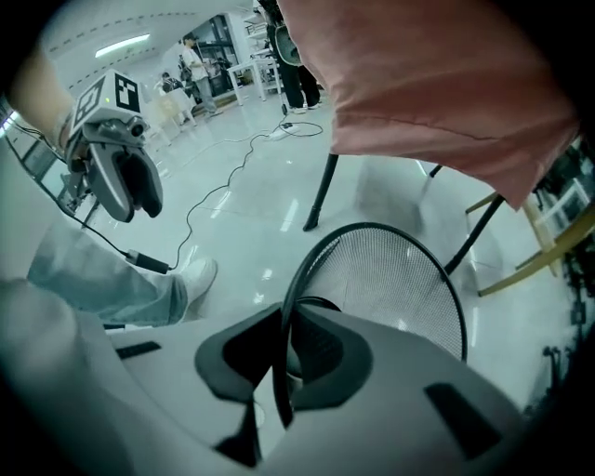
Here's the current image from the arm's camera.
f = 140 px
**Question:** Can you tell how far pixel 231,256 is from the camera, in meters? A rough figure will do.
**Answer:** It's roughly 0.46 meters from the lens.

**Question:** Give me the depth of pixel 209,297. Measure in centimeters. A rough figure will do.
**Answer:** It's 40 centimeters away.

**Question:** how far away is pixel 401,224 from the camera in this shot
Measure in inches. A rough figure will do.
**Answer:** Depth: 17 inches.

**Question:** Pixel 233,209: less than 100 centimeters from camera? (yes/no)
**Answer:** yes

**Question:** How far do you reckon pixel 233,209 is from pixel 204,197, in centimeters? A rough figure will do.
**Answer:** Close to 24 centimeters.

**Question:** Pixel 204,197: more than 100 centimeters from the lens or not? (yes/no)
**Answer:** no

